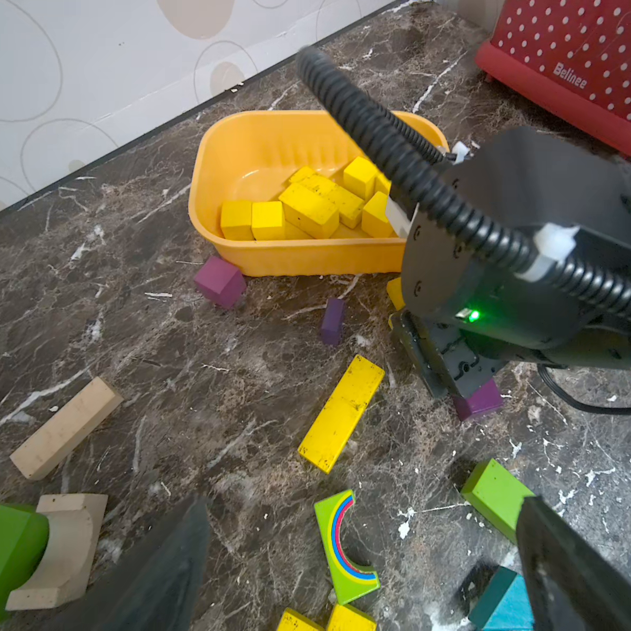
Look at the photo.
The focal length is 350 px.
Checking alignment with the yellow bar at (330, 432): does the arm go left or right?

left

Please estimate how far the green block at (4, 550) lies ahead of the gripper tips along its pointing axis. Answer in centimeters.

7.5

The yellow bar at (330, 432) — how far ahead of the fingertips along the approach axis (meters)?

0.149

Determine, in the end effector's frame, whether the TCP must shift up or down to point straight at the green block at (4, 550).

down

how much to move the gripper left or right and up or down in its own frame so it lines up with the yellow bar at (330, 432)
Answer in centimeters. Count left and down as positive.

2.6, 11.8

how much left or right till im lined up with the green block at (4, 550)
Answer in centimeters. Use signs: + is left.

22.9

